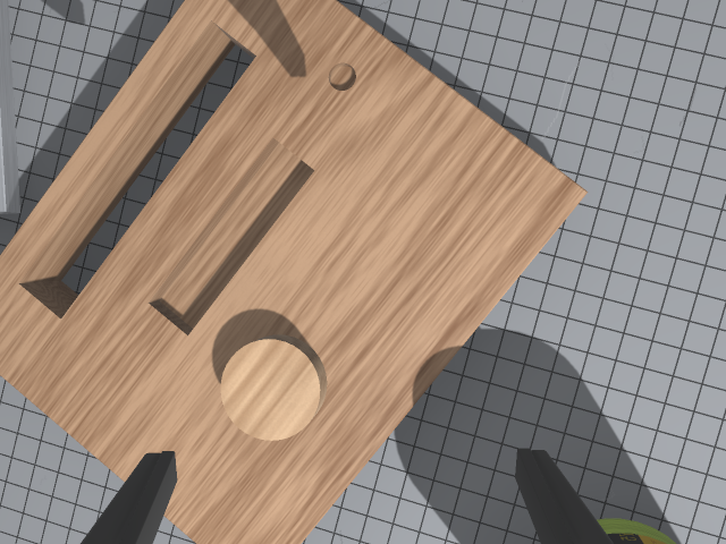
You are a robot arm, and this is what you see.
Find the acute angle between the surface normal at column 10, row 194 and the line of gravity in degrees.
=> Roughly 89°.
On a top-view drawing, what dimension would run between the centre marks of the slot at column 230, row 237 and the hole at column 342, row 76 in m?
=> Roughly 0.073 m.
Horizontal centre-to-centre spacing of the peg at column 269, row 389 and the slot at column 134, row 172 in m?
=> Roughly 0.097 m.
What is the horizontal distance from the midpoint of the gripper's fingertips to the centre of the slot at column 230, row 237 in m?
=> Roughly 0.077 m.
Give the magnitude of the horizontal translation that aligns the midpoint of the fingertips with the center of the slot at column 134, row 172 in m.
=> Roughly 0.122 m.
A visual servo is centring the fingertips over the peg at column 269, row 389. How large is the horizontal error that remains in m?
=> Roughly 0.047 m.
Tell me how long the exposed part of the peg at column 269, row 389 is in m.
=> Roughly 0.014 m.
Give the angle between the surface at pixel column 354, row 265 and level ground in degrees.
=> Roughly 0°.
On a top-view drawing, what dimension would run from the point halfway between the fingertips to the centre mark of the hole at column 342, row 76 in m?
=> Roughly 0.103 m.
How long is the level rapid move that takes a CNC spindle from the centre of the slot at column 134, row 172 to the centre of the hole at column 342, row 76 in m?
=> Roughly 0.087 m.
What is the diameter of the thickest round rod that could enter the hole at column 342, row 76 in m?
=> Roughly 0.010 m.
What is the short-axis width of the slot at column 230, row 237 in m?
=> Roughly 0.020 m.
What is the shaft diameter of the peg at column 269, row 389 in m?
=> Roughly 0.036 m.
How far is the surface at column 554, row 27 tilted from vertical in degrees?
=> Roughly 90°.
